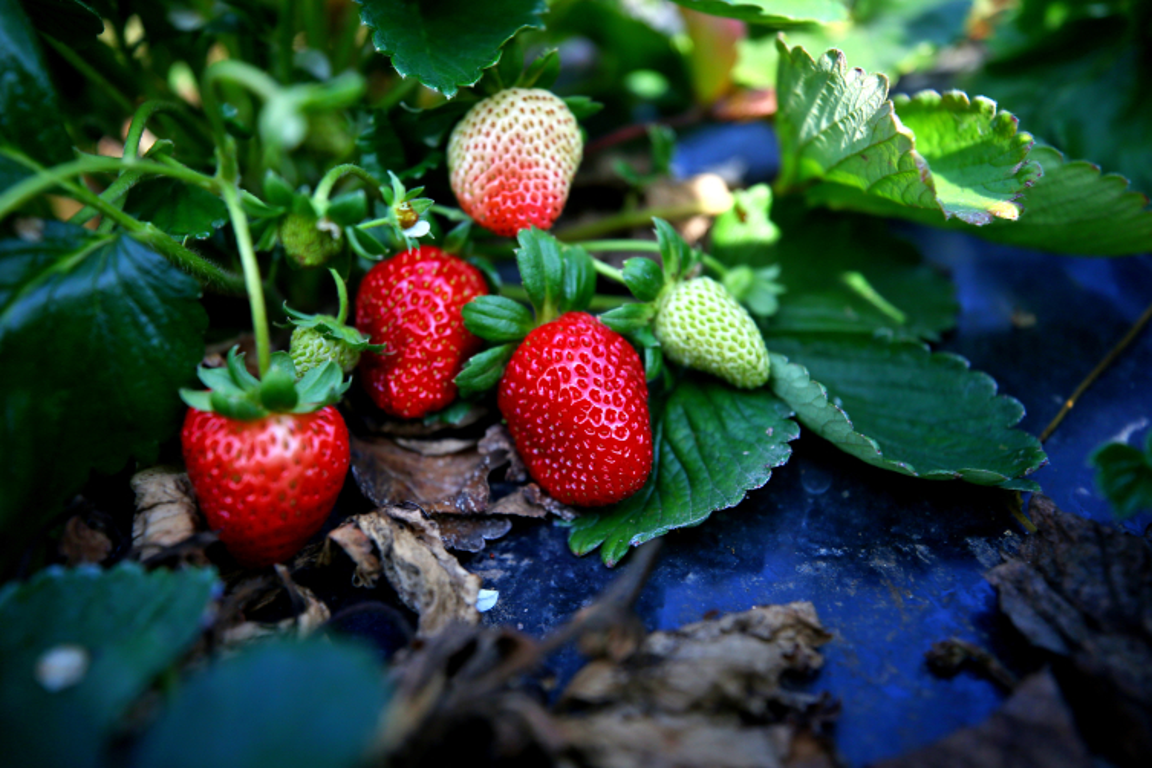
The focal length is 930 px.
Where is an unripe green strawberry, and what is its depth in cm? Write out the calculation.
Pixel: (514, 159)
Edges: (488, 228), (540, 91)
Apparent size = √((540 - 488)² + (228 - 91)²) = 147 px
Actual size ≈ 3.2 cm
Depth = focal length × actual size / apparent size = 930 × 3.2 / 147 = 20.2 cm
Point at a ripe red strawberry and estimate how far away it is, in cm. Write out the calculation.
Pixel: (266, 455)
Edges: (262, 565), (274, 354)
Apparent size = √((274 - 262)² + (565 - 354)²) = 211 px
Actual size ≈ 3.8 cm
Depth = focal length × actual size / apparent size = 930 × 3.8 / 211 = 16.7 cm
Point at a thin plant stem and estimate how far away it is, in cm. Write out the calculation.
Pixel: (250, 276)
Edges: (230, 184), (266, 372)
Apparent size = √((266 - 230)² + (372 - 184)²) = 191 px
Actual size ≈ 3.4 cm
Depth = focal length × actual size / apparent size = 930 × 3.4 / 191 = 16.6 cm
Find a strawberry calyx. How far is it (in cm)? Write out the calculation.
Pixel: (265, 390)
Edges: (181, 392), (351, 383)
Apparent size = √((351 - 181)² + (392 - 383)²) = 170 px
Actual size ≈ 3.0 cm
Depth = focal length × actual size / apparent size = 930 × 3.0 / 170 = 16.4 cm
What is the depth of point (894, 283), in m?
0.249
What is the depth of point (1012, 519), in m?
0.188
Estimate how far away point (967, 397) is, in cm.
21.1
